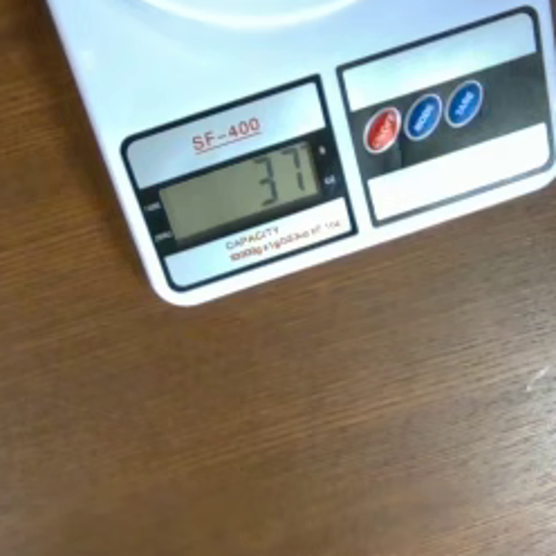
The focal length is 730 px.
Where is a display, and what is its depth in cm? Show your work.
Location: (263, 184)
Opposite edges: (169, 217), (313, 166)
Apparent span = sqrt((313 - 169)^2 + (217 - 166)^2) = 153 px
Physical span: about 5.1 cm
Distance = focal length * physical span / apparent span = 730 * 5.1 / 153 = 24.3 cm
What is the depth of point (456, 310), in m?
0.282
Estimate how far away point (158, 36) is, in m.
0.223
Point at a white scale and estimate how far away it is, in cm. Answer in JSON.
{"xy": [317, 75], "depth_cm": 23.3}
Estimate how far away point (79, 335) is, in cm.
27.1
